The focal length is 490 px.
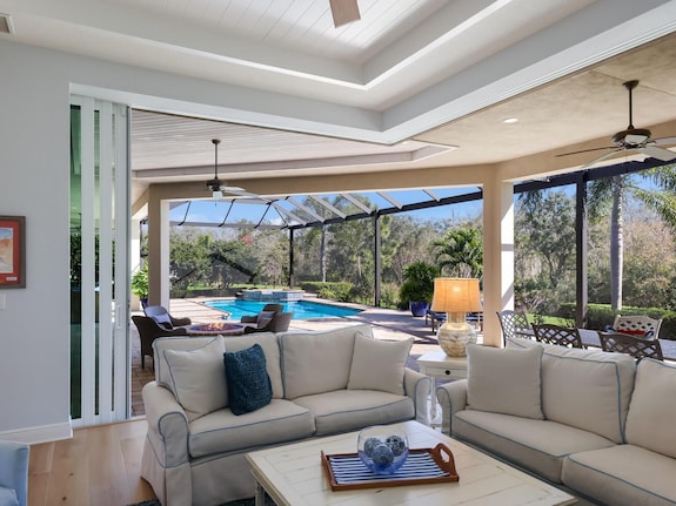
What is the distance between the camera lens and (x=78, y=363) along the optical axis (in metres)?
3.87

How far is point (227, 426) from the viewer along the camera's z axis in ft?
9.24

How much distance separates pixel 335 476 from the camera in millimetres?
2162

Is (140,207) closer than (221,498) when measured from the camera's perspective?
No

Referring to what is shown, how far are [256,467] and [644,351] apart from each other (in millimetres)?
3191

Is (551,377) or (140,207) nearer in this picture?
(551,377)

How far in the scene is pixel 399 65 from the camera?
3.92 metres

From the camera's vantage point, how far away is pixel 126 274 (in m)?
4.13

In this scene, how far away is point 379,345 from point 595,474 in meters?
1.72

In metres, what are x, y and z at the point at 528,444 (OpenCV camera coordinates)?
(1.04, 1.05, 2.69)

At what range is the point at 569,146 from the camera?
256 inches

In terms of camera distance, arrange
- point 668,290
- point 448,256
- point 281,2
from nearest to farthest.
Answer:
point 281,2, point 668,290, point 448,256

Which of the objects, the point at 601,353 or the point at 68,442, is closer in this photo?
the point at 601,353

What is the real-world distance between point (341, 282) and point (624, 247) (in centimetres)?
908

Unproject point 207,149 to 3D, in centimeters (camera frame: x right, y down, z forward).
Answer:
(-185, -147, 686)

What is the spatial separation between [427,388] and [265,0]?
2946mm

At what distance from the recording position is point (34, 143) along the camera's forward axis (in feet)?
11.8

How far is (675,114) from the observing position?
525 cm

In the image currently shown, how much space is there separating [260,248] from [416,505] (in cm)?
1540

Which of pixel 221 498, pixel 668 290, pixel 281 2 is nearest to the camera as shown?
pixel 221 498

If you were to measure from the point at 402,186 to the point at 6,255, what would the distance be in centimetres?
594

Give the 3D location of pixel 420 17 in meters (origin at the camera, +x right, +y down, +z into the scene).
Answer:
(0.59, -1.68, 3.47)

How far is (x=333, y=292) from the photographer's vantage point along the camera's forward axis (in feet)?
50.4
